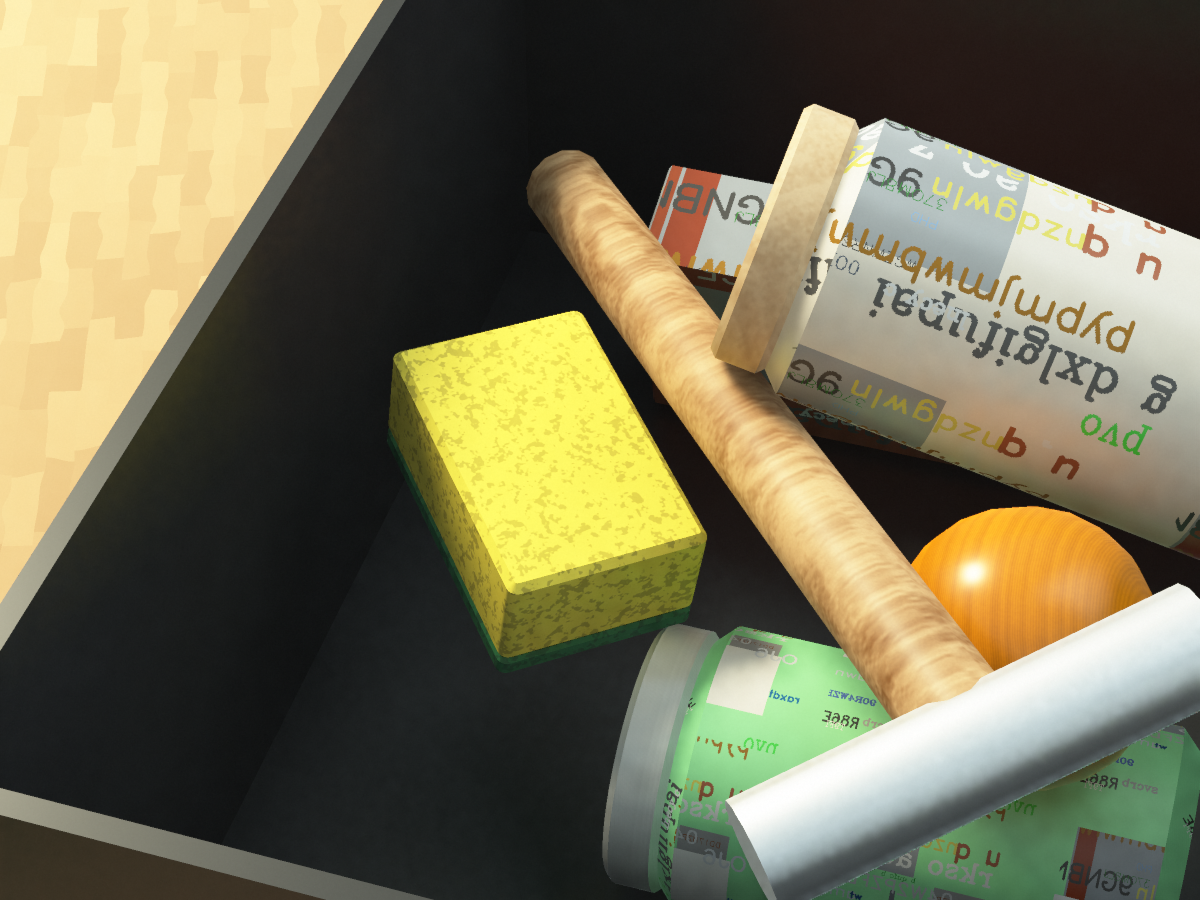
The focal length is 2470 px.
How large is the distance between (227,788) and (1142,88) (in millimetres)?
351

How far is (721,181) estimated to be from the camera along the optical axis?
2.491 feet

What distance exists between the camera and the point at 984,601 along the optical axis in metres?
0.571

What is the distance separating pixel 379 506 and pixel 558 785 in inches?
4.62

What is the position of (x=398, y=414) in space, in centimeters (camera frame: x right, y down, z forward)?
(-5.5, -1.0, 67.4)

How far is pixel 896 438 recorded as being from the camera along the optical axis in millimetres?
628

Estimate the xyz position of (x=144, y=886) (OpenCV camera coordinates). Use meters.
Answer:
(-0.092, 0.088, 0.499)

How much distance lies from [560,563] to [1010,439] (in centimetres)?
11.7

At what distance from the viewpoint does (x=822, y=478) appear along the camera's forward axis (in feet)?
1.970

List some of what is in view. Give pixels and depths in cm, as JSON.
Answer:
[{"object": "jar", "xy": [980, 321], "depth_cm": 59.6}]

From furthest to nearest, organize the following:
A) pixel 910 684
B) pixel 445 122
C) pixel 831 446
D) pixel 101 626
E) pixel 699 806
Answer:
pixel 831 446 > pixel 445 122 > pixel 699 806 > pixel 101 626 > pixel 910 684

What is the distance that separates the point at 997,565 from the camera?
1.885ft

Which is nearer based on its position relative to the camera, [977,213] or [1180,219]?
[977,213]

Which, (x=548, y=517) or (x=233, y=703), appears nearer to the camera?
(x=548, y=517)

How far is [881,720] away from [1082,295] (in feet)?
0.391

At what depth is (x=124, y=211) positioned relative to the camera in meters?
0.897

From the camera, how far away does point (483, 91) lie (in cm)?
79.2

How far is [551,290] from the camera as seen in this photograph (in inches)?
33.95
